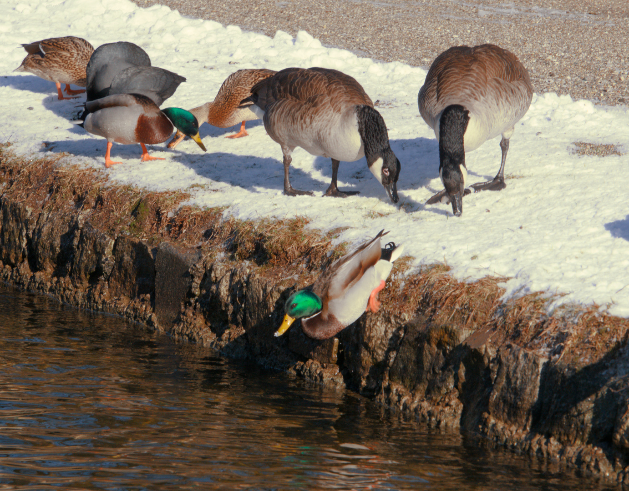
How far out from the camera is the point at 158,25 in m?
32.6

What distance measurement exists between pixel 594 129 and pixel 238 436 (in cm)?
1310

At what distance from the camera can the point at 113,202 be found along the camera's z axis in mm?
15766

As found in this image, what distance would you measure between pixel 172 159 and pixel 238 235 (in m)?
6.03

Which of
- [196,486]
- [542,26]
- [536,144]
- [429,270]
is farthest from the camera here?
[542,26]

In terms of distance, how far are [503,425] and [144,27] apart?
84.0 ft

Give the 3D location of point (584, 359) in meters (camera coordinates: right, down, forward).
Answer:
(1.94, 0.82, 8.66)

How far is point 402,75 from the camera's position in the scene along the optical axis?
26.8 meters

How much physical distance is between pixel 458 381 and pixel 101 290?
6711mm

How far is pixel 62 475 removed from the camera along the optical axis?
718 cm

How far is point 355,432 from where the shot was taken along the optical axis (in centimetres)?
941

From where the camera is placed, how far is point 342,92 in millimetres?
14828

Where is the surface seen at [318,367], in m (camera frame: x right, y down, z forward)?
(0.04, 1.16, 11.49)

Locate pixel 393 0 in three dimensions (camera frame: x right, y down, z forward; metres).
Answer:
(3.50, -10.80, 52.91)

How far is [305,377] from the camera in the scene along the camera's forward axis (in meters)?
11.5

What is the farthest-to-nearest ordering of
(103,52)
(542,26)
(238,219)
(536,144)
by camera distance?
(542,26), (103,52), (536,144), (238,219)

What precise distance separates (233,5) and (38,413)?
39753 millimetres

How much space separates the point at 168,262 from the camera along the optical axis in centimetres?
1395

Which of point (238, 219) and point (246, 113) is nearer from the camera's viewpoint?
point (238, 219)

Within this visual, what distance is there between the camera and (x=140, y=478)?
7258 mm

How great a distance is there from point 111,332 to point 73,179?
3984mm

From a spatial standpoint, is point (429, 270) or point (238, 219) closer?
point (429, 270)
